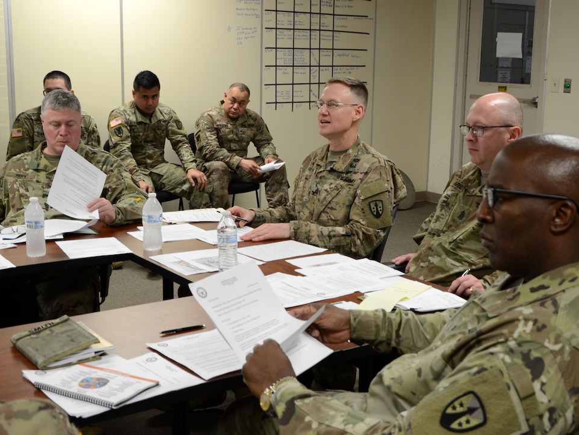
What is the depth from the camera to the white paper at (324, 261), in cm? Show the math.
Edge pixels: (286, 260), (354, 259)
Real size across the view ≈ 27.1 cm
Apparent size = √((354 − 286)² + (260 − 259)²) = 68 px
Focal length ≈ 660 px
Distance = focal length × real size / apparent size = 660 × 27.1 / 68 = 263.0 cm
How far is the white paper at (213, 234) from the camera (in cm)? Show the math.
Edge pixels: (196, 236), (252, 230)
Real size across the view ≈ 26.0 cm
Apparent size = √((252 − 196)² + (236 − 230)²) = 56 px
Distance = focal length × real size / apparent size = 660 × 26.0 / 56 = 306.4 cm
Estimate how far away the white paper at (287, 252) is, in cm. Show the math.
Edge pixels: (238, 251), (326, 250)
Real size across the view ≈ 36.9 cm
Apparent size = √((326 − 238)² + (251 − 250)²) = 88 px
Distance = focal length × real size / apparent size = 660 × 36.9 / 88 = 276.8 cm
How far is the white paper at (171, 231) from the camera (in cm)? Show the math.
Edge pixels: (131, 235), (205, 230)
Real size across the view ≈ 34.2 cm
Apparent size = √((205 − 131)² + (235 − 230)²) = 74 px
Distance = focal length × real size / apparent size = 660 × 34.2 / 74 = 305.0 cm
